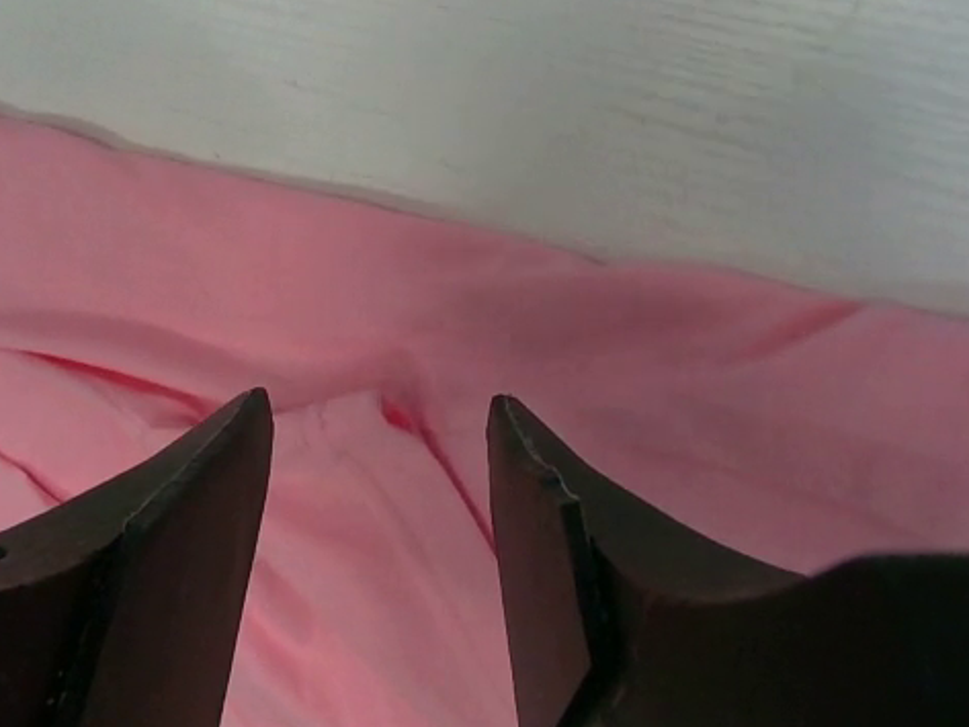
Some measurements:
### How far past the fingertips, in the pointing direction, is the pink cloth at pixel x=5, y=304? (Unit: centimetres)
Roughly 10.2cm.

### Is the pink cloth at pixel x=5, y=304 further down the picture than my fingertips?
No.

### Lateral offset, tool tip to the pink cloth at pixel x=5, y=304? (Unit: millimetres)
Left 140mm.

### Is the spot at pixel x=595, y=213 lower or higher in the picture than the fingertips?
Higher.

